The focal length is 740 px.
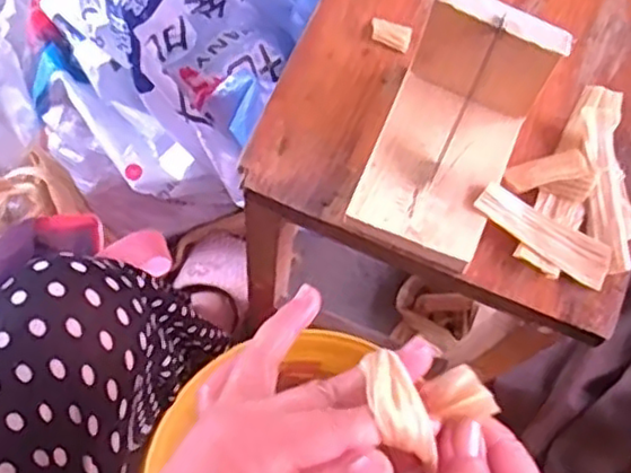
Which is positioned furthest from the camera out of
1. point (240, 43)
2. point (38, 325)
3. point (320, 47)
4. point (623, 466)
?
point (240, 43)

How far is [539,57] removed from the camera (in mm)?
408

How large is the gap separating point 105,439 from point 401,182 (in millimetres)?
214

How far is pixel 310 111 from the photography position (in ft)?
1.50

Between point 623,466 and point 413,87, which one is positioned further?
point 623,466

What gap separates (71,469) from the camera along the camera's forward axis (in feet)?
1.16

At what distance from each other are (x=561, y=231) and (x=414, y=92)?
12.0 centimetres

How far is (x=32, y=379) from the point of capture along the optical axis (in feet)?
1.14

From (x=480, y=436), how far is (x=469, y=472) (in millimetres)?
17

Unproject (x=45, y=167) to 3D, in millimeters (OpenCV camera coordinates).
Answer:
(-277, -70, 757)

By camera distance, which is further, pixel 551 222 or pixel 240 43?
pixel 240 43

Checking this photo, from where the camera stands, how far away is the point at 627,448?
2.099 ft

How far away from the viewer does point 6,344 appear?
353 millimetres

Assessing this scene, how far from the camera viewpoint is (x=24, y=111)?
2.572 feet

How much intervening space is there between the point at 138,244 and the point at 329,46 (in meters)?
0.20

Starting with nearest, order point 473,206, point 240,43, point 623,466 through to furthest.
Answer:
point 473,206, point 623,466, point 240,43

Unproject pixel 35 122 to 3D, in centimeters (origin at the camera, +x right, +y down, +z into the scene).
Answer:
(-29.7, -12.0, 78.3)

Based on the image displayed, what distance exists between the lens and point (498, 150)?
0.44m

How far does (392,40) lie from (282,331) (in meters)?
0.23

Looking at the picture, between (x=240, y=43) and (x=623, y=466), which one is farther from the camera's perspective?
(x=240, y=43)

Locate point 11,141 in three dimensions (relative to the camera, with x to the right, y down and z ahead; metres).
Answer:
(-0.320, -0.100, 0.779)

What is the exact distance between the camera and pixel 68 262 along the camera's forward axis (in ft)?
1.27

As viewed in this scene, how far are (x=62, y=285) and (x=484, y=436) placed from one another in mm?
217
